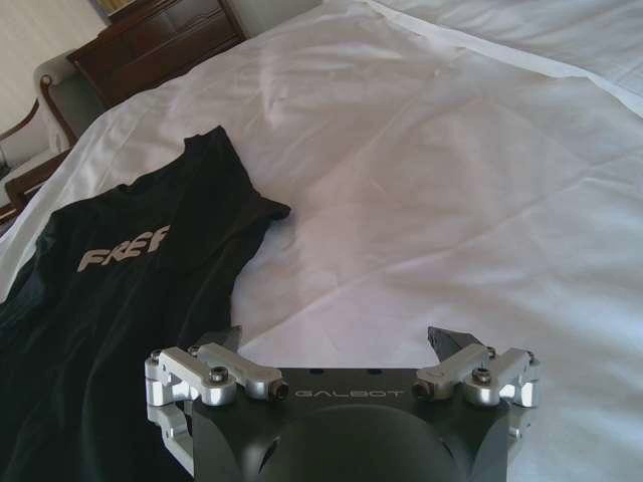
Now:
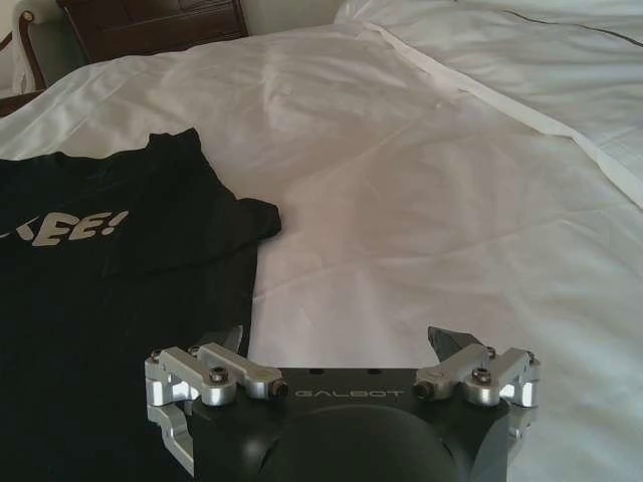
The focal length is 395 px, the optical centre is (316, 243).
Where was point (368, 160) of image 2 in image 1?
[370, 153]
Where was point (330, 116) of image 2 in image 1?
[329, 112]
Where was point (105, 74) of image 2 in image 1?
[121, 118]
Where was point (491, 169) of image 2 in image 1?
[500, 134]
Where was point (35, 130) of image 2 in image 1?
[69, 190]
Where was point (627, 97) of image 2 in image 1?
out of view
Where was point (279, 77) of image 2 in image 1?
[275, 81]
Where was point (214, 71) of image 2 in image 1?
[215, 90]
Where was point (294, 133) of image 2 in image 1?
[297, 138]
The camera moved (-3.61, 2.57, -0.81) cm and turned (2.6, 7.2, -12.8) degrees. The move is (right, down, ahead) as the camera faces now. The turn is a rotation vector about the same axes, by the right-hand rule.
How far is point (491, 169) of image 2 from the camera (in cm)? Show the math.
In image 1: (500, 134)
Lens distortion: small
Without the rotation = (500, 134) rotated by (-2.6, -7.2, 12.8) degrees = (458, 193)
Shift in x = 458 - 491 = -33 px
Pixels from centre = 458 - 316 = 142 px
Depth = (focal length * move right - pixels from centre * move ahead) / shift = (395 * (-3.61) - 142 * (-0.81)) / (-33) = (-1425.95 - (-115.02)) / (-33) = -1310.93 / (-33) = 39.7 cm
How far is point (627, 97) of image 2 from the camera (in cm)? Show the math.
In image 1: out of view, so can't triangulate
Depth by eye ≈ 38.6 cm
